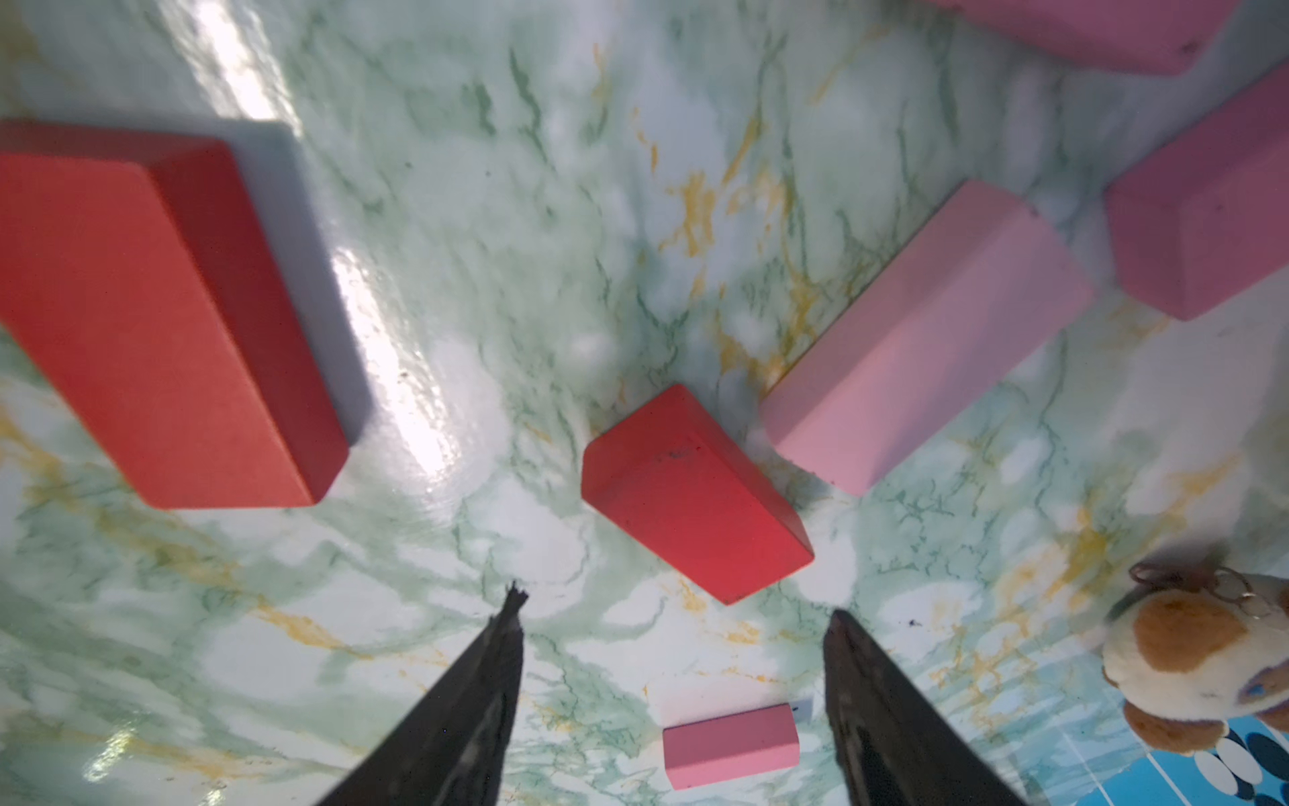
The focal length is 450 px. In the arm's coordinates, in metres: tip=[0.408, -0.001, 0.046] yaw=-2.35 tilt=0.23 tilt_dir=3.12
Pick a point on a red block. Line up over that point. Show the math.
Red block: pixel (689, 495)
Spot straight below the gripper: (653, 550)
Error right in the image ≈ 0.009 m
Error up in the image ≈ 0.018 m
Image right, in the arm's axes = (cos(yaw), sin(yaw)) = (cos(-2.35), sin(-2.35)) = (-0.703, -0.711)
Image up, in the arm's axes = (-sin(yaw), cos(yaw)) = (0.711, -0.703)
Move = error right * image right + error up * image up = 0.009 * (-0.703, -0.711) + 0.018 * (0.711, -0.703) = (0.006, -0.019) m
Goal = tip + move = (0.408, -0.001) + (0.006, -0.019) = (0.414, -0.020) m
Length of the move = sqrt(0.006^2 + (-0.019)^2) = 0.01992 m
Lined up already (within 0.02 m)? 0.01992 < 0.02, so yes
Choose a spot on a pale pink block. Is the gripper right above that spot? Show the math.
Pale pink block: pixel (920, 336)
Spot straight below the gripper: (653, 550)
Error right in the image ≈ 0.051 m
Error up in the image ≈ 0.053 m
Image right, in the arm's axes = (cos(yaw), sin(yaw)) = (cos(-2.35), sin(-2.35)) = (-0.703, -0.711)
Image up, in the arm's axes = (-sin(yaw), cos(yaw)) = (0.711, -0.703)
Move = error right * image right + error up * image up = 0.051 * (-0.703, -0.711) + 0.053 * (0.711, -0.703) = (0.002, -0.074) m
Goal = tip + move = (0.408, -0.001) + (0.002, -0.074) = (0.410, -0.075) m
Length of the move = sqrt(0.002^2 + (-0.074)^2) = 0.074 m
Lined up (within 0.02 m)? 0.074 >= 0.02, so no
